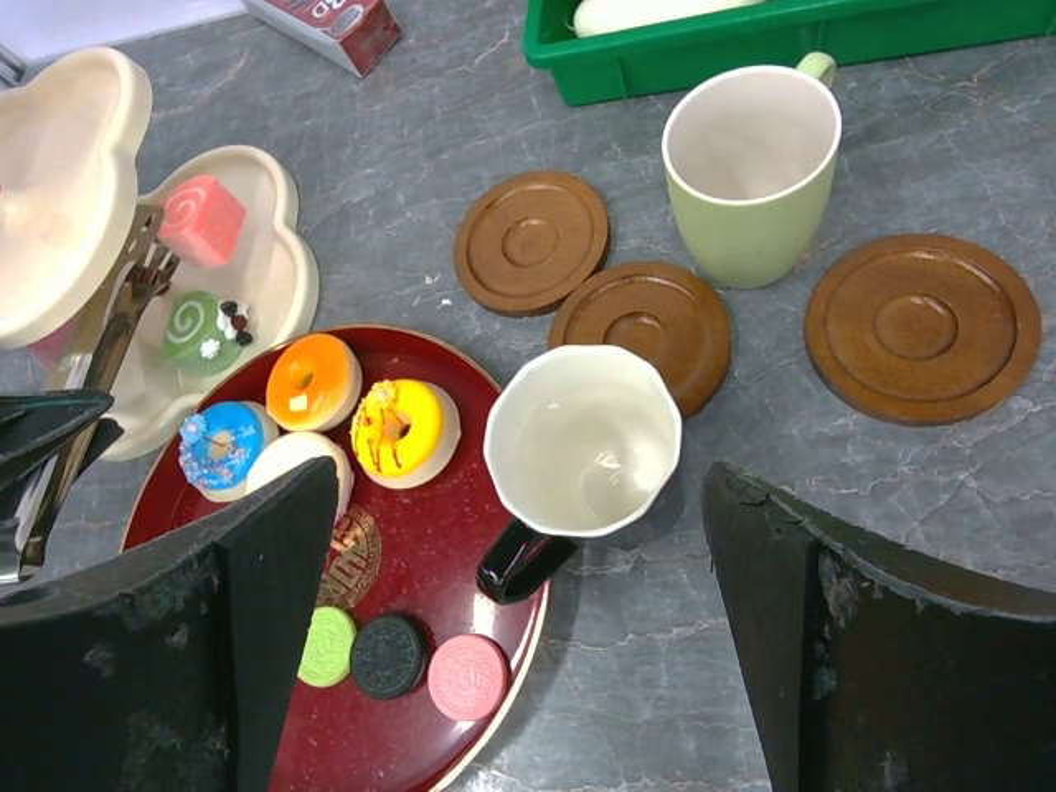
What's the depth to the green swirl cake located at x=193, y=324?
0.47 metres
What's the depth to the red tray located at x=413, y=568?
0.39 metres
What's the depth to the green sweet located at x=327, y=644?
0.38 metres
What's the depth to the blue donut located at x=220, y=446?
0.43 metres
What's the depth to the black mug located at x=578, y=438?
0.34 metres
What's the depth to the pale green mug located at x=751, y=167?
0.37 metres
